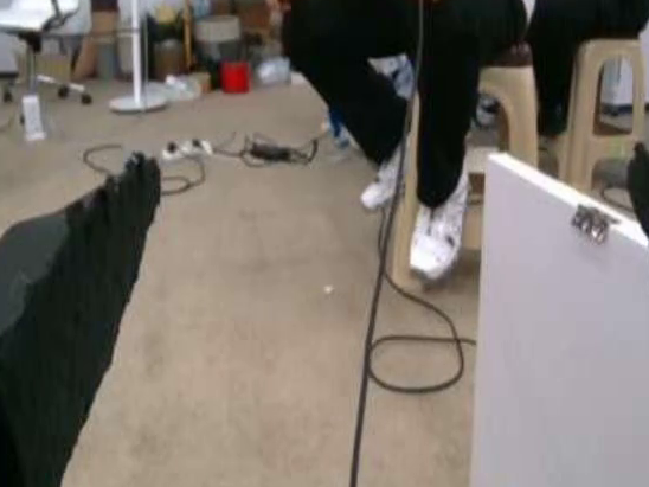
what depth is pixel (439, 25) at 1.19 meters
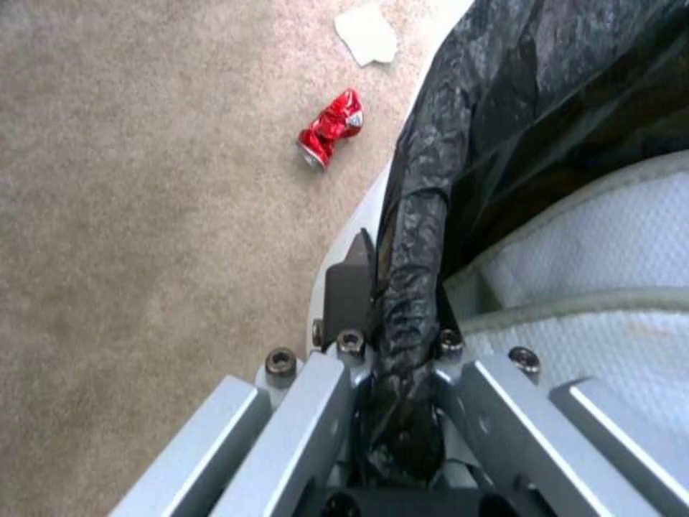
what depth is pixel (631, 203) at 0.18 meters
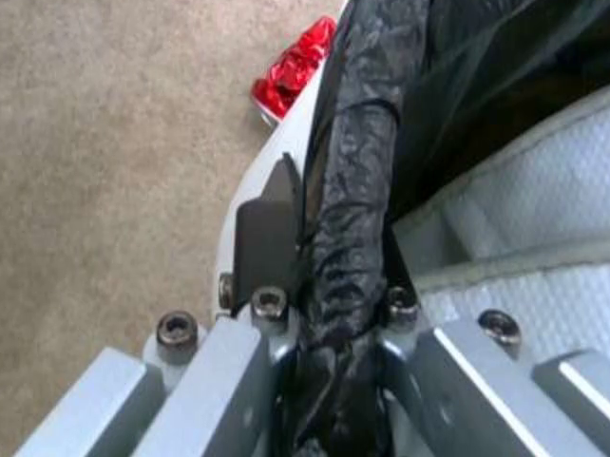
what depth is pixel (37, 349) at 0.37 meters
